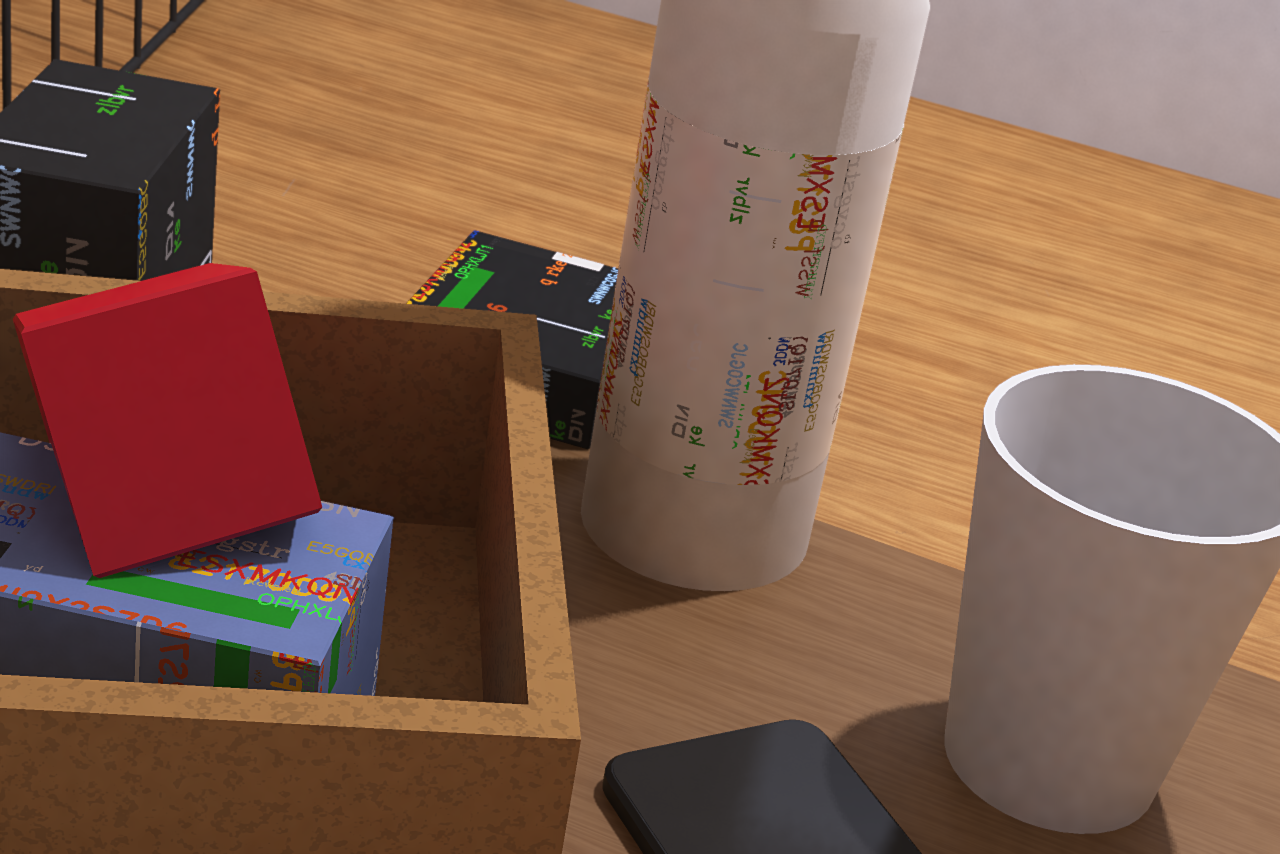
So how far away from us is the spot at pixel (18, 793) in this picture? (in m) Answer in a sentence.
Answer:
It's 0.463 meters away.
The block near (168, 414) — depth? (in m) Tell me briefly.
Answer:
Roughly 0.505 meters from the viewpoint.
What's the distance from my viewpoint to the cup near (1099, 595)? (in m) Answer in a sentence.
Answer:
The cup near (1099, 595) sits about 0.533 meters away.
